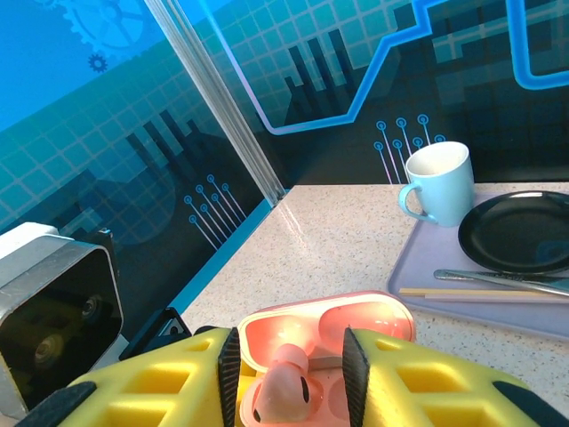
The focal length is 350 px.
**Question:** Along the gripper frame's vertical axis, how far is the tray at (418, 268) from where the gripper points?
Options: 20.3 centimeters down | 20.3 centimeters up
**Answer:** 20.3 centimeters down

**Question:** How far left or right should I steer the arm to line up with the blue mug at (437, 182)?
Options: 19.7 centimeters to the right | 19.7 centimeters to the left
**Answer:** 19.7 centimeters to the right

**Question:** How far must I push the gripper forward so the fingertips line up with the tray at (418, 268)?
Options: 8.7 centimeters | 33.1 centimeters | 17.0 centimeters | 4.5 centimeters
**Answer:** 33.1 centimeters

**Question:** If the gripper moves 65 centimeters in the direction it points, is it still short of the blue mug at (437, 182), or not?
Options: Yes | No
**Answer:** No

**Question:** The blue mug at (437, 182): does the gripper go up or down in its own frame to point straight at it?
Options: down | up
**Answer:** down

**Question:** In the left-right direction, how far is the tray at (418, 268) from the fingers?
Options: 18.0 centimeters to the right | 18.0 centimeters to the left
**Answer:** 18.0 centimeters to the right

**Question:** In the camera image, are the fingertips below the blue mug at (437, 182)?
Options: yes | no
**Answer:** yes

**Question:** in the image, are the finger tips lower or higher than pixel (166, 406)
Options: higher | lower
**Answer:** higher

